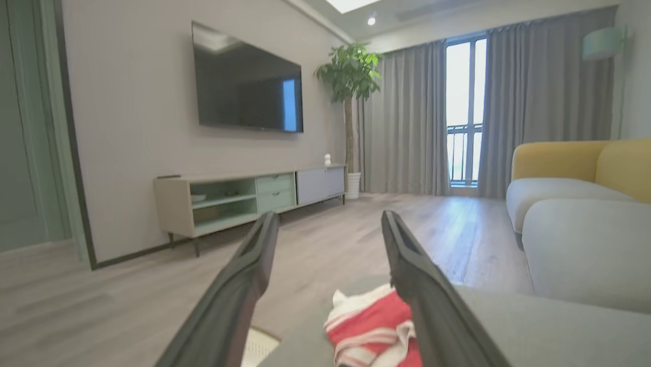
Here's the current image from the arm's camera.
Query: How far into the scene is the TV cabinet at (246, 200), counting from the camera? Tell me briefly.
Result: Depth: 7.0 ft.
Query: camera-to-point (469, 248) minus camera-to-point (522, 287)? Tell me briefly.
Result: 1.7 ft behind.
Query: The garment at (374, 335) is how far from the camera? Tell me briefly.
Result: 1.0 ft or so.
